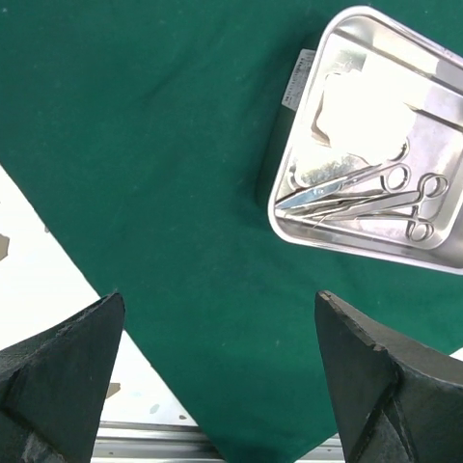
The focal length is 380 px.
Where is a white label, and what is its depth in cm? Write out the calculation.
Pixel: (290, 100)
Edges: (288, 107), (308, 49)
Apparent span = sqrt((308 - 288)**2 + (107 - 49)**2) = 61 px
True span ~ 4.0 cm
Depth = focal length * true span / apparent span = 380 * 4.0 / 61 = 24.9 cm
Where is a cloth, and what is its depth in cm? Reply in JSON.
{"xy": [125, 111], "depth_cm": 24.4}
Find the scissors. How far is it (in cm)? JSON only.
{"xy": [304, 197], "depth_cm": 30.8}
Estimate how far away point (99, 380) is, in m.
0.119
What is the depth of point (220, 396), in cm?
35.3
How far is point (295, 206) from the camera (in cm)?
30.8
